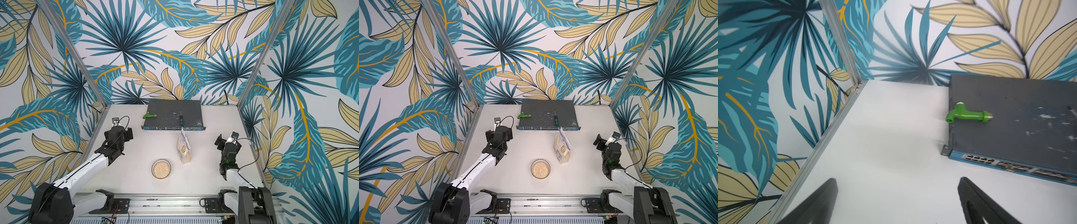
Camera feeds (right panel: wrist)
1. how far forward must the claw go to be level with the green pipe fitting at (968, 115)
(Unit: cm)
21.4 centimetres
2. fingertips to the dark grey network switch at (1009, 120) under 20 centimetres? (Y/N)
N
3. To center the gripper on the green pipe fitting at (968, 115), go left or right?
right
